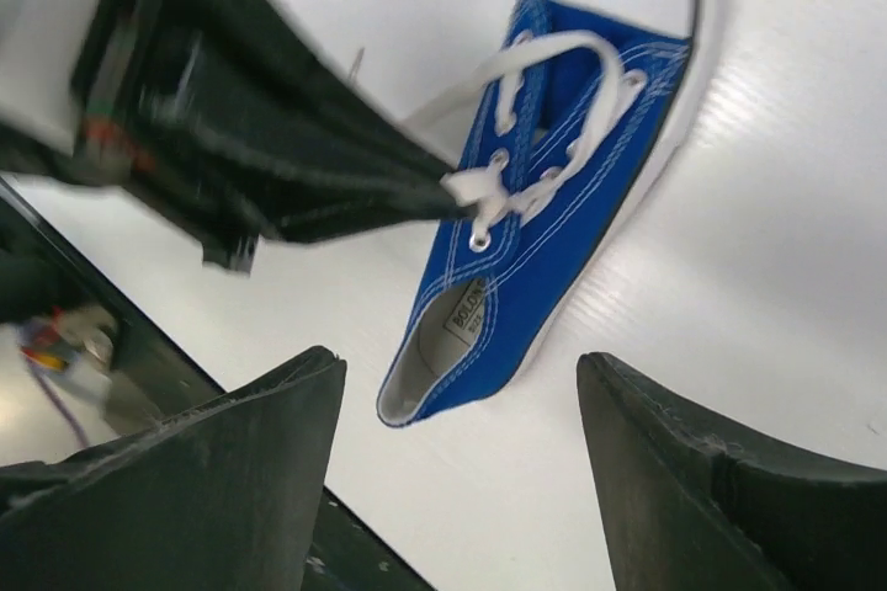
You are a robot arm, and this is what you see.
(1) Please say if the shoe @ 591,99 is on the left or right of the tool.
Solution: right
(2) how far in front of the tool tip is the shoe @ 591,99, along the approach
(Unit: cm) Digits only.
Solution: 11.7
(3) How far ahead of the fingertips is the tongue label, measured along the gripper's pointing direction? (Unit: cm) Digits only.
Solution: 6.8
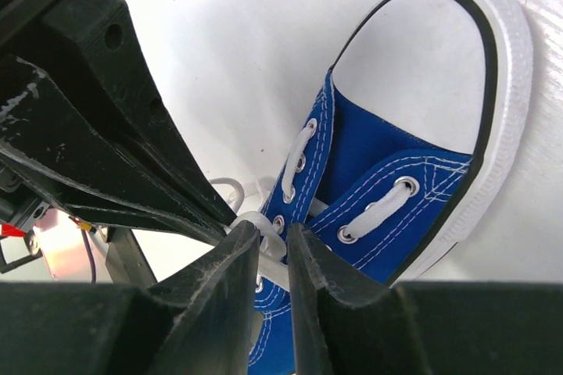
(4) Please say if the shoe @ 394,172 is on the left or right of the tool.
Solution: right
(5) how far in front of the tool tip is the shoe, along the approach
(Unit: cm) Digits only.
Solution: 0.9
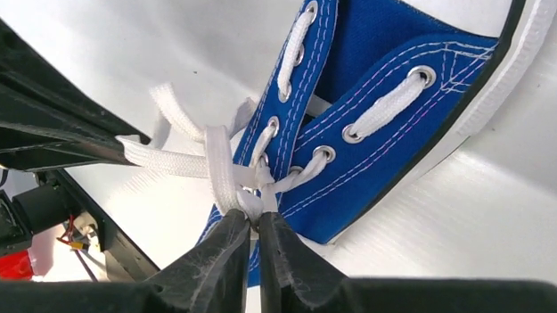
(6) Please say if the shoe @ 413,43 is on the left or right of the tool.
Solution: right
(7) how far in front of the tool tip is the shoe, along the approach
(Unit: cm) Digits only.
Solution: 3.8
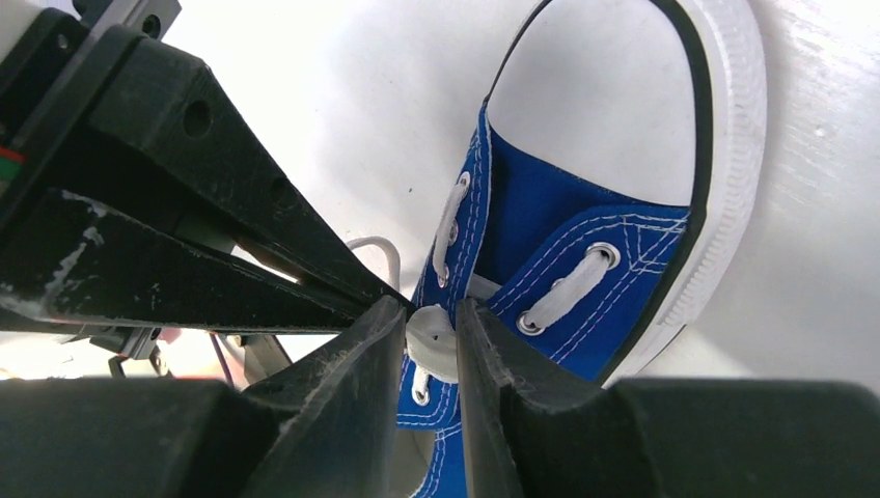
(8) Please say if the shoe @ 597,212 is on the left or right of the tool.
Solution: right
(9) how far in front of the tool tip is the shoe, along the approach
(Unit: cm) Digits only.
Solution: 0.7
